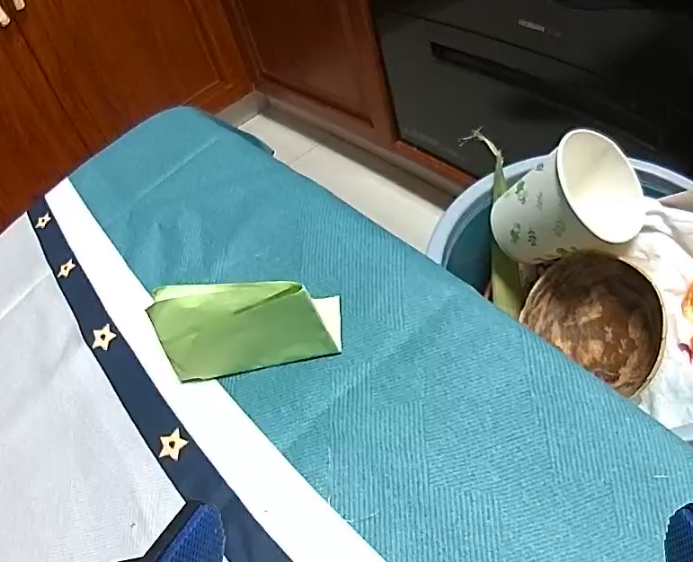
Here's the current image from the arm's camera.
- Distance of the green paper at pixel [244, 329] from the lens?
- 0.238 m
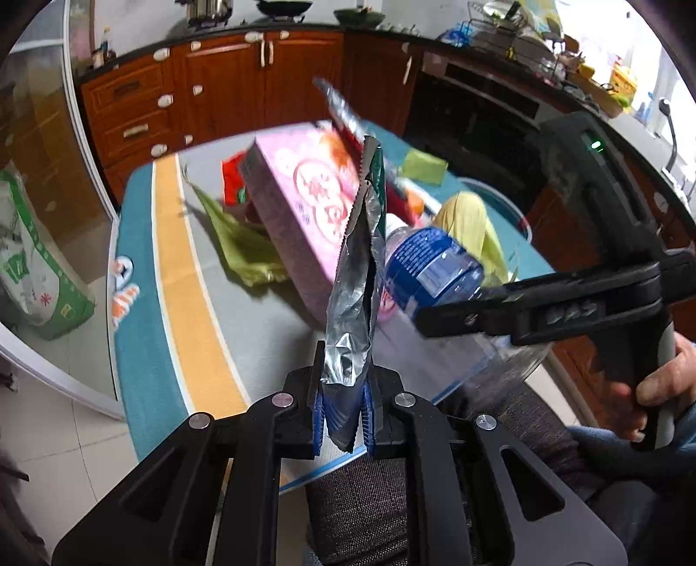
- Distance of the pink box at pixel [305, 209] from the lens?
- 0.196 m
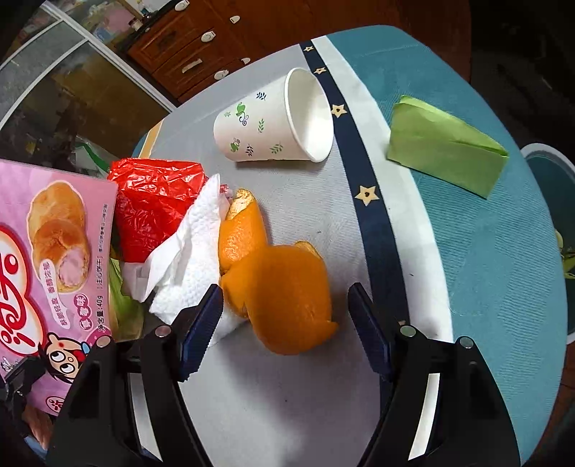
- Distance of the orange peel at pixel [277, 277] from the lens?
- 0.108 m
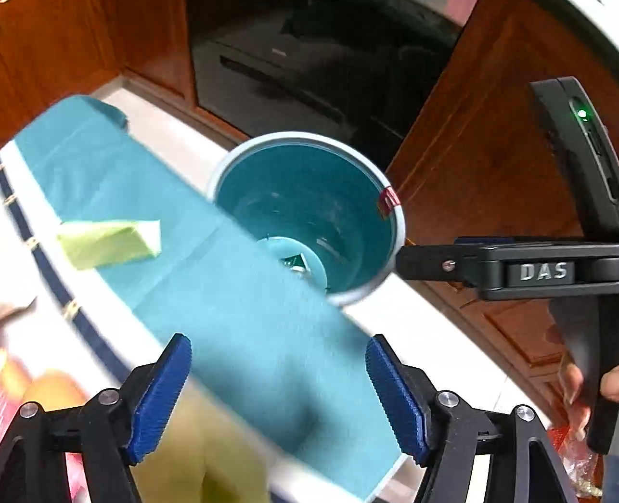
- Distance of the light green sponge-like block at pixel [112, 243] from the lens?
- 0.185 m
